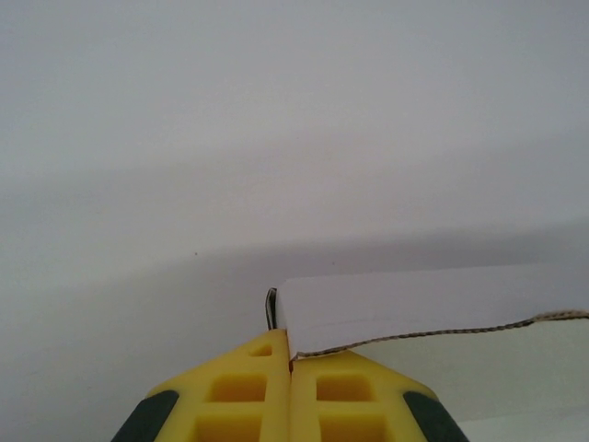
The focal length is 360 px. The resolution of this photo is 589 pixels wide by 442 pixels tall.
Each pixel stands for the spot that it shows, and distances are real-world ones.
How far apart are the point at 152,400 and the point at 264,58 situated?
291mm

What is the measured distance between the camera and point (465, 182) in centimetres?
26.6

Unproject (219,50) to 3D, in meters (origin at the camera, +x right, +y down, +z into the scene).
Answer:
(-0.060, -0.142, 0.298)

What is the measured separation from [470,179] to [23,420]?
30.4 cm

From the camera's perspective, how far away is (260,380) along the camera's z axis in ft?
0.233

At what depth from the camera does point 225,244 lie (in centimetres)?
22.0

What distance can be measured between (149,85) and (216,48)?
2.63 inches

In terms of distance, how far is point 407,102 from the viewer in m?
0.297

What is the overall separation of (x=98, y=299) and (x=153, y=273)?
0.031 metres

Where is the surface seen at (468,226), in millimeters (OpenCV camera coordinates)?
(123, 3, 249)

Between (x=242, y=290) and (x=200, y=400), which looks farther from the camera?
(x=242, y=290)

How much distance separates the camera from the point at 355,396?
72 mm

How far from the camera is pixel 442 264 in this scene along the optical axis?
0.233m

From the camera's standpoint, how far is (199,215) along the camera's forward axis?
0.227m

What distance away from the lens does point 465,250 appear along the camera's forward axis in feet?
0.784

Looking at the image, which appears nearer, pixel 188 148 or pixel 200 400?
pixel 200 400

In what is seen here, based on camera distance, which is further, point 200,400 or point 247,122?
point 247,122

